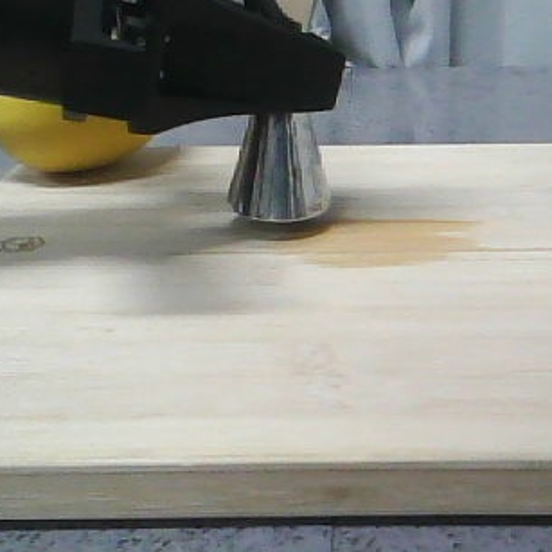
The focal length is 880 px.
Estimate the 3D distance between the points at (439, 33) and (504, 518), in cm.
59.9
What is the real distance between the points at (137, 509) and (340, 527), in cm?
4.7
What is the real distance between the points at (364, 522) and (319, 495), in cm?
1.2
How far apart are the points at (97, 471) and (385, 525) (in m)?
0.07
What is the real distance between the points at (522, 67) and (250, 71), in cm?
53.6
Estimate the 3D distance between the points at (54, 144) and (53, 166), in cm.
1.1
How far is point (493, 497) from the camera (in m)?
0.20
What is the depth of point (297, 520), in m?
0.21
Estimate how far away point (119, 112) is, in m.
0.23
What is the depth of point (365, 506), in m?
0.20
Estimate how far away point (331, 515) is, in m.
0.21
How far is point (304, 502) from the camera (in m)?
0.20
